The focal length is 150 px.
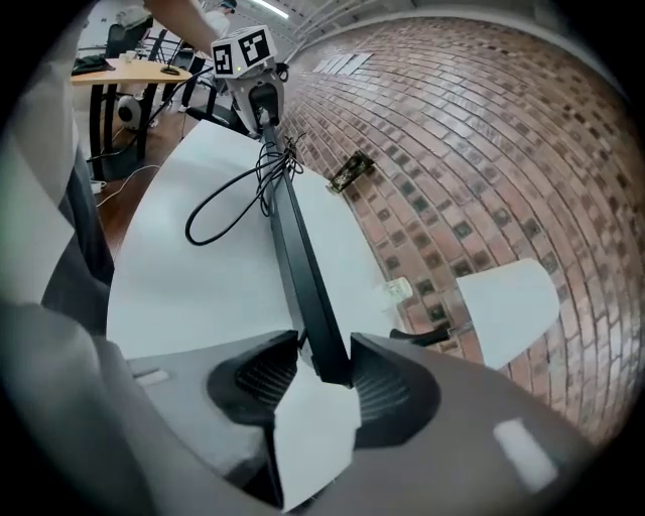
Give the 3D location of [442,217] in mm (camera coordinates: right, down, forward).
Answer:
(362, -119, 384)

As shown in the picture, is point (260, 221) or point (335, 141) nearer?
point (260, 221)

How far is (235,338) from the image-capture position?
145mm

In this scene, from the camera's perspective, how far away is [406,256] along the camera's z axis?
457 mm

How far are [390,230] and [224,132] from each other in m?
0.619

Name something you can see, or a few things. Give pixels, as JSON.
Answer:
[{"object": "keyboard", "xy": [297, 252]}]

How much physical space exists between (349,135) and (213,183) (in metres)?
0.769

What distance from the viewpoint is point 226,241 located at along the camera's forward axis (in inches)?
7.74

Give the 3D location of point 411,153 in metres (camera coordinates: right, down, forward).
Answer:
(0.329, -0.383, 0.456)

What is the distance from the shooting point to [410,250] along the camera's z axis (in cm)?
44.9

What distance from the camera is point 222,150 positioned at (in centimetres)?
28.3

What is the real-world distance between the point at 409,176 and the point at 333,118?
749 millimetres

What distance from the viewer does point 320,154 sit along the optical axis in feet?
2.715

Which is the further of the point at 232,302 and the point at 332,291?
the point at 332,291

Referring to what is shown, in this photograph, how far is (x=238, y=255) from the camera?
0.200 metres

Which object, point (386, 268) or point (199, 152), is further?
point (386, 268)

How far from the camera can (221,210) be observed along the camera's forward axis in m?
0.214

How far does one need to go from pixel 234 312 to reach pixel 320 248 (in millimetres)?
224
